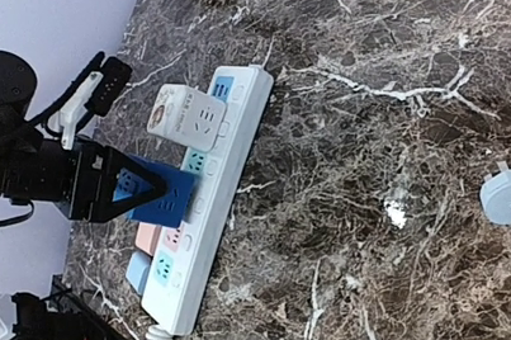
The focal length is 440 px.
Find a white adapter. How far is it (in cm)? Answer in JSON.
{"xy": [187, 117], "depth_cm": 40.9}
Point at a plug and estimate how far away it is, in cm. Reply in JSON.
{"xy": [507, 194], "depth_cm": 25.6}
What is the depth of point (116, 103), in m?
0.72
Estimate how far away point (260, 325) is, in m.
0.40
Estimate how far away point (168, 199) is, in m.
0.42
